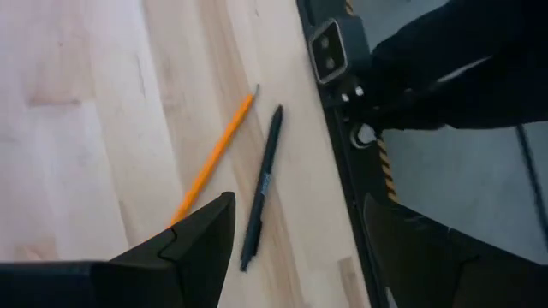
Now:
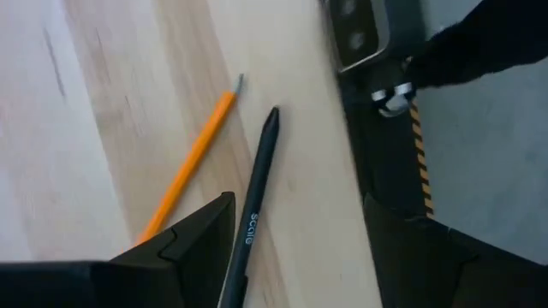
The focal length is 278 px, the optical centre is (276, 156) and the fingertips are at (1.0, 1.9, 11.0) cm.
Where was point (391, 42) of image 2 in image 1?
[349, 63]
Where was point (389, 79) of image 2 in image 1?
[350, 87]
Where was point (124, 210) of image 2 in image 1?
[179, 172]
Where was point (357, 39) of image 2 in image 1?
[331, 62]
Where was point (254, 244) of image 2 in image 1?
[266, 198]
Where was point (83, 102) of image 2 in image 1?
[156, 98]
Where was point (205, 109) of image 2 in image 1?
[234, 106]
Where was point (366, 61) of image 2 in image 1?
[337, 76]
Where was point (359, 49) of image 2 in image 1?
[332, 68]
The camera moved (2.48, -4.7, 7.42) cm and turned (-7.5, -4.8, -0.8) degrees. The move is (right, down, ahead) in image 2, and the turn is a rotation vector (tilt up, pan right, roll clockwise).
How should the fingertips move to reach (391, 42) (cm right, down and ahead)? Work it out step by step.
Match in image 1: (349, 63)
Lens distortion: small
Without the rotation = (349, 63) rotated by (7.5, 4.8, 0.8) degrees = (381, 18)
Parallax in y = 18 - 42 = -24 px
Pixels from centre = 18 - 156 = -138 px
Depth = (focal length * move down - pixels from centre * move ahead) / parallax = (278 * (-4.7) - (-138) * 7.42) / (-24) = (-1306.6 - (-1023.96)) / (-24) = -282.64 / (-24) = 11.8 cm
Right of the camera = (x - centre x) * depth / focal length = (391 - 276) * 11.8 / 278 = 4.9 cm
Down from the camera = (y - centre y) * depth / focal length = (42 - 156) * 11.8 / 278 = -4.8 cm
Offset = (right, down, depth) - fingertips = (4.9, -4.8, 11.8) - (1.0, 1.9, 11.0) = (3.9, -6.7, 0.8) cm
Between the fingers? no
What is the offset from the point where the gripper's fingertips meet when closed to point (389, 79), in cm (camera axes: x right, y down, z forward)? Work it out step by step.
Match in image 1: (350, 87)
Lens distortion: small
Without the rotation = (350, 87) rotated by (7.5, 4.8, 0.8) degrees = (381, 46)
Parallax in y = 46 - 79 = -33 px
Pixels from centre = 46 - 156 = -110 px
Depth = (focal length * move down - pixels from centre * move ahead) / parallax = (278 * (-4.7) - (-110) * 7.42) / (-33) = (-1306.6 - (-816.2)) / (-33) = -490.4 / (-33) = 14.9 cm
Right of the camera = (x - centre x) * depth / focal length = (389 - 276) * 14.9 / 278 = 6.1 cm
Down from the camera = (y - centre y) * depth / focal length = (79 - 156) * 14.9 / 278 = -4.1 cm
Offset = (right, down, depth) - fingertips = (6.1, -4.1, 14.9) - (1.0, 1.9, 11.0) = (5.1, -6.0, 3.9) cm
Between the fingers? no
